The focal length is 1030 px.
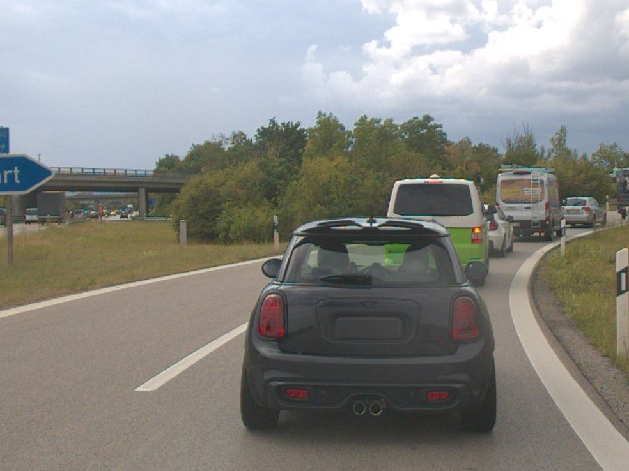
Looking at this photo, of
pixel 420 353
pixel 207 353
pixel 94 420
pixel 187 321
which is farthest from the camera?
pixel 187 321

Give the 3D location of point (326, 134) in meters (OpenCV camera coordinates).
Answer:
(0.89, -6.76, 72.14)

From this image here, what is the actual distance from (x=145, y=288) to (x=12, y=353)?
7.88m

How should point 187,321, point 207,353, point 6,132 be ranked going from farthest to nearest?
point 6,132
point 187,321
point 207,353

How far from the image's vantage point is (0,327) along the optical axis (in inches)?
503

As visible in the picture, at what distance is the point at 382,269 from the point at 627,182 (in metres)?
52.4

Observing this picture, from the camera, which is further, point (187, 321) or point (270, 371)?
point (187, 321)

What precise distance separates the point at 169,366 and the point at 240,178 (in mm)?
56839

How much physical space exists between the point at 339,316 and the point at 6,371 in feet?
13.7

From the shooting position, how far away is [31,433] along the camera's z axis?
23.4 feet

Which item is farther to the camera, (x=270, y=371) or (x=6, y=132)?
(x=6, y=132)

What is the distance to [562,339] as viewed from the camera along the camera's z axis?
1192 cm

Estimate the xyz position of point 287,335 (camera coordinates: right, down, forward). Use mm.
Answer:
(-173, 615, 6701)

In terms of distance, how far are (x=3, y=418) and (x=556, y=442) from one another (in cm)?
393

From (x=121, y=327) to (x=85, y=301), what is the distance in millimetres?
3474

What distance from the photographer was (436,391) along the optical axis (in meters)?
6.51

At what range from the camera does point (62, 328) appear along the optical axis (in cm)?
1277

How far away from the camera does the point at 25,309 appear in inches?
589

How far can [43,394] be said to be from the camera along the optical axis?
8.53 meters

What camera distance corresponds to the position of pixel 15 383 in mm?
9007

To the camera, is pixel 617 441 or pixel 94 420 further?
pixel 94 420

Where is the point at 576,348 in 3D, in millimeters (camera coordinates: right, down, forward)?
(2903, 1204, 11355)

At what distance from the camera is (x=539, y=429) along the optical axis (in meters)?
7.12
